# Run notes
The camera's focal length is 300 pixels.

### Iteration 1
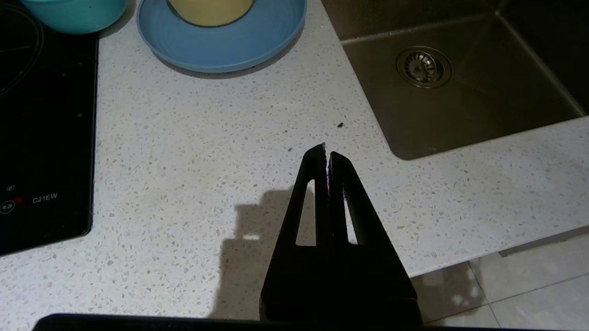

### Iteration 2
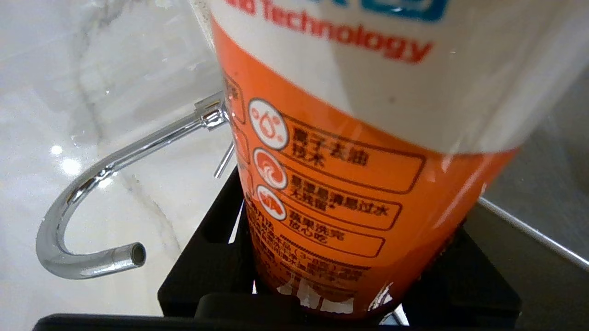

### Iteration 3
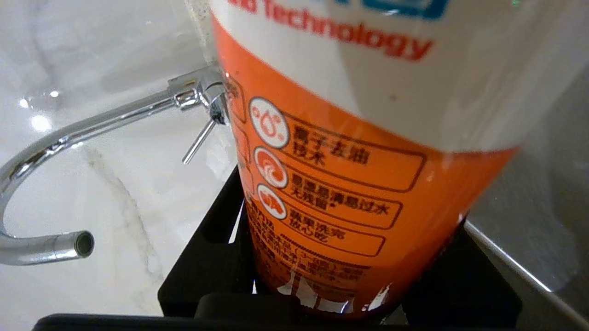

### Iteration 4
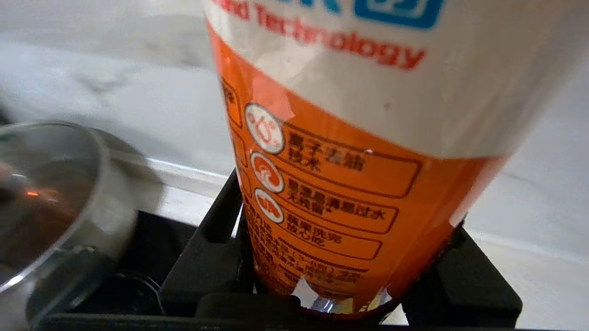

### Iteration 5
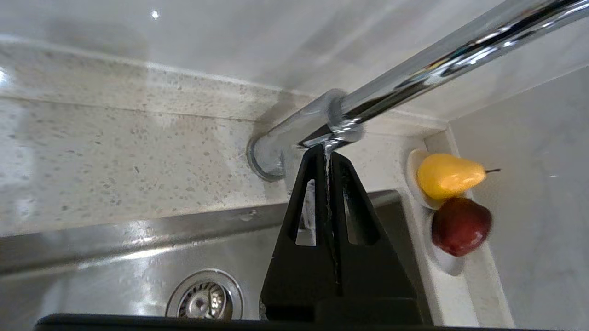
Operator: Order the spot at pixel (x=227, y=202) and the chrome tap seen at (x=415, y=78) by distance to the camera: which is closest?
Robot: chrome tap seen at (x=415, y=78)
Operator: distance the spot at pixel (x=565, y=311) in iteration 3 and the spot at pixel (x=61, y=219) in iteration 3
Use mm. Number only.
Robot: 735
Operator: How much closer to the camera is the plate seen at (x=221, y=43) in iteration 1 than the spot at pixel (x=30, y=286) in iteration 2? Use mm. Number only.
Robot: 152
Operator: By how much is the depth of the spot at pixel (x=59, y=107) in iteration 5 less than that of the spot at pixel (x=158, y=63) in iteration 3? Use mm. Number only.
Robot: 200
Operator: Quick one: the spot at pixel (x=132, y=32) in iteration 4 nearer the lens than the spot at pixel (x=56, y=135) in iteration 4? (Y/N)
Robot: Y
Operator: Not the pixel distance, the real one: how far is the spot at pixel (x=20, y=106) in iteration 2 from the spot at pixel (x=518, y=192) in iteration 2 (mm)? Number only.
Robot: 660
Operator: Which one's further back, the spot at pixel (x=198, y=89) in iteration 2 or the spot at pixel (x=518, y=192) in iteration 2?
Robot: spot at pixel (x=198, y=89) in iteration 2
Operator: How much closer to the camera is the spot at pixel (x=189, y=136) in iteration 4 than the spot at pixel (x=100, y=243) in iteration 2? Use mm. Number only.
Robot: 137
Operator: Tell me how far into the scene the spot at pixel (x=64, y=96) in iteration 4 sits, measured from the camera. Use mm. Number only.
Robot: 383
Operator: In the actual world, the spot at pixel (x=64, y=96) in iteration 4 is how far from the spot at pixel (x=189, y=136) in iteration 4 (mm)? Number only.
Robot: 172
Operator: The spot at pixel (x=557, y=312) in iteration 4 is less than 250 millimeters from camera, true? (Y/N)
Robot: N
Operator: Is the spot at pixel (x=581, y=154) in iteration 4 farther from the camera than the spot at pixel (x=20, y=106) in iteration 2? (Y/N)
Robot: N
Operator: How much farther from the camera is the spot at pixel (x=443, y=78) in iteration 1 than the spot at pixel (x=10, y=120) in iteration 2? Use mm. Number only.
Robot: 192
